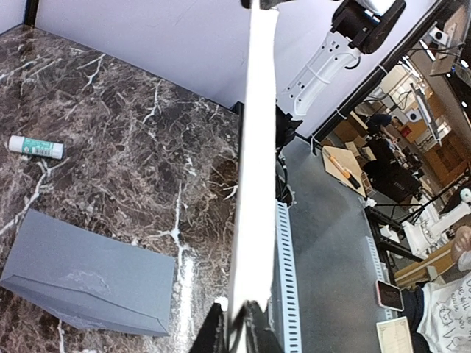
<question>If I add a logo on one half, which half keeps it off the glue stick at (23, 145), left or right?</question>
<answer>Right</answer>
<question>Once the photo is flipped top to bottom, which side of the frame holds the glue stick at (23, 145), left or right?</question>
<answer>Left</answer>
